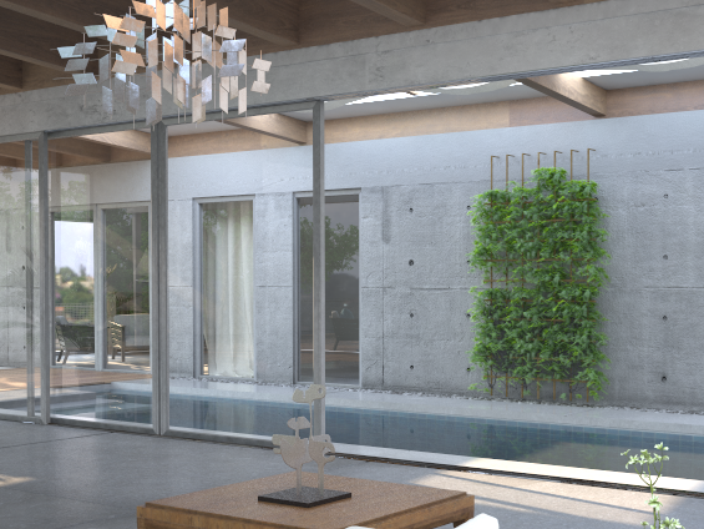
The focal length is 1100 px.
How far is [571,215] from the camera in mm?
11624

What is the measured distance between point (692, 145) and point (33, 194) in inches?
254

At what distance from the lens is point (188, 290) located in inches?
376

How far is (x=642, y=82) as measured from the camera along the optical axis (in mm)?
11324

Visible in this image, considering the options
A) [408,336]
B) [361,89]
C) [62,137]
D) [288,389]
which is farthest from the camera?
[408,336]

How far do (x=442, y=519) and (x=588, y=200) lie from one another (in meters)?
7.21

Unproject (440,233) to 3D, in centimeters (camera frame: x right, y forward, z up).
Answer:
(104, 1292, 36)

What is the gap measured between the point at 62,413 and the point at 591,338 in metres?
5.35

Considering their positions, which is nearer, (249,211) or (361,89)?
(361,89)

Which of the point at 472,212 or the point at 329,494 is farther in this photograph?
the point at 472,212

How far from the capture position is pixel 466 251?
12.7 m

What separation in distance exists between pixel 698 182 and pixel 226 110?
768cm

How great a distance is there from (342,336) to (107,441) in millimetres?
4910

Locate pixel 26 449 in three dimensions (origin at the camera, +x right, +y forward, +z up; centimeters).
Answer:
(-257, 901, -148)

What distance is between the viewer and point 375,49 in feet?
26.6

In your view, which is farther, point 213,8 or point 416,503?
point 416,503

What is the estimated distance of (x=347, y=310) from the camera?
45.6 feet

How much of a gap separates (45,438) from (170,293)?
5.30 ft

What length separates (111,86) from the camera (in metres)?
9.95

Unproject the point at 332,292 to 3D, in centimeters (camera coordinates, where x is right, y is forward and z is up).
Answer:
(-25, 1404, -36)

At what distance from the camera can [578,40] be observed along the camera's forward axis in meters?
7.11

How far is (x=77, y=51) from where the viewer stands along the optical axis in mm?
4462

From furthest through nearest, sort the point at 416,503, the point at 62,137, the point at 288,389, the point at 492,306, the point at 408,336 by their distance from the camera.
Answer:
1. the point at 408,336
2. the point at 492,306
3. the point at 62,137
4. the point at 288,389
5. the point at 416,503
